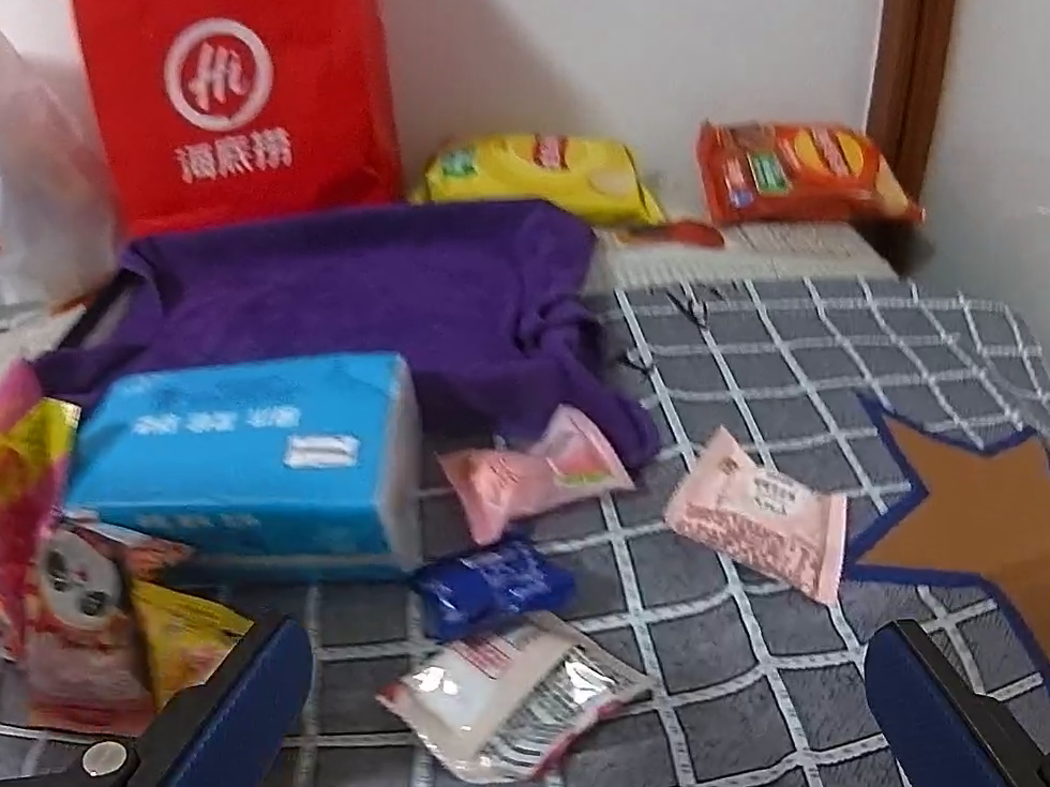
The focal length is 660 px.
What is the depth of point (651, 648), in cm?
23.7
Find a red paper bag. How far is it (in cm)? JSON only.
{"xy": [231, 44], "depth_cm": 34.8}
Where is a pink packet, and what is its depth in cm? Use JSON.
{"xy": [779, 527], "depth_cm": 25.5}
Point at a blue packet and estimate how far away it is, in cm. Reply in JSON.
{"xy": [476, 590], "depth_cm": 22.0}
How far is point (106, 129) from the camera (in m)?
0.364
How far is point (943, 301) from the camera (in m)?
0.422
